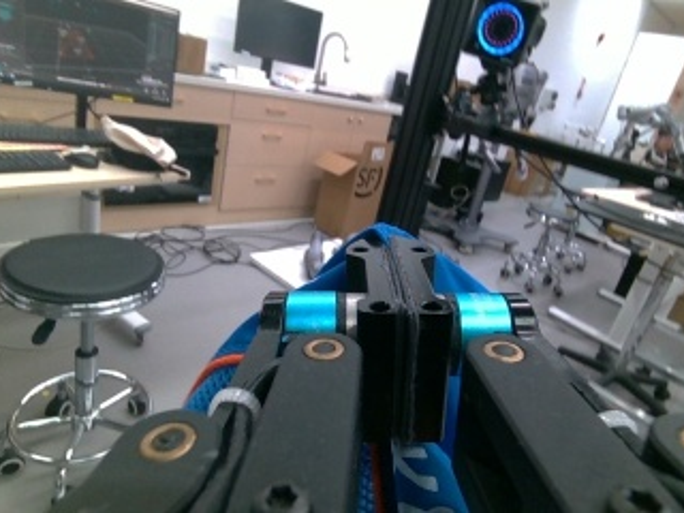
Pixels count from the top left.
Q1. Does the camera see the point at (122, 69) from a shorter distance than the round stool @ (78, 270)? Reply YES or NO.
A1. NO

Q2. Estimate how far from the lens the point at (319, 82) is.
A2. 3.22 meters

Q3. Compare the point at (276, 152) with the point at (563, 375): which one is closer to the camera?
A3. the point at (563, 375)

